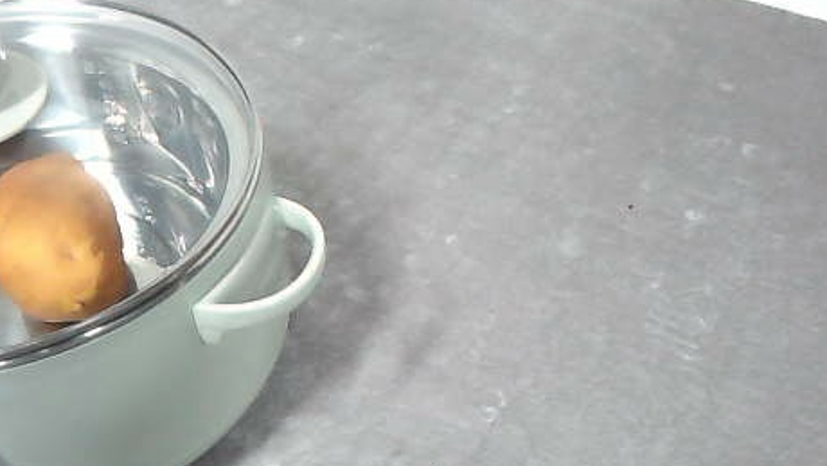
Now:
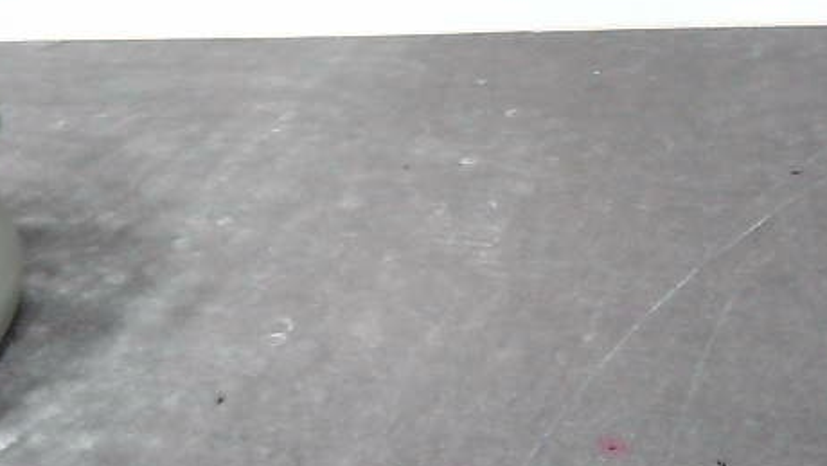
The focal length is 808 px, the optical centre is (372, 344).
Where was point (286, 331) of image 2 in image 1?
[499, 407]
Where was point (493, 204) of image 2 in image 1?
[707, 288]
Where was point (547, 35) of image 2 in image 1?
[809, 22]
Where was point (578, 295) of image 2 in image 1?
[763, 440]
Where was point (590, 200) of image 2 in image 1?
[801, 312]
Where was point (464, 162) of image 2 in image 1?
[688, 217]
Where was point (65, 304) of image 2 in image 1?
[312, 317]
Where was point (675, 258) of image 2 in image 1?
out of view
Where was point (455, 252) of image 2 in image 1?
[661, 348]
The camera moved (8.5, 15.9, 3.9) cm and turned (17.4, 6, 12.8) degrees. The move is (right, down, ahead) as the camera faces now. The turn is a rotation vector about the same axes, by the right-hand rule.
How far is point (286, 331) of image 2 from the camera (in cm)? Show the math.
In image 1: (499, 407)
Lens distortion: small
Corrected for the turn = (499, 407) rotated by (-17.4, -6, -12.8) degrees = (459, 641)
Shift in y = 641 − 331 = 310 px
Pixels from centre = 641 − 344 = 297 px
Depth = (focal length × move down − pixels from centre × move ahead) ÷ shift = (808 × 15.9 − 297 × 3.9) ÷ 310 = (12847.2 − 1158.3) ÷ 310 = 11688.9 ÷ 310 = 37.7 cm
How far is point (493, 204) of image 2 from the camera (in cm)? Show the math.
In image 1: (707, 288)
Lens distortion: small
Corrected for the turn = (707, 288) rotated by (-17.4, -6, -12.8) degrees = (622, 470)
Shift in y = 470 − 204 = 266 px
Pixels from centre = 470 − 344 = 126 px
Depth = (focal length × move down − pixels from centre × move ahead) ÷ shift = (808 × 15.9 − 126 × 3.9) ÷ 266 = (12847.2 − 491.4) ÷ 266 = 12355.8 ÷ 266 = 46.5 cm
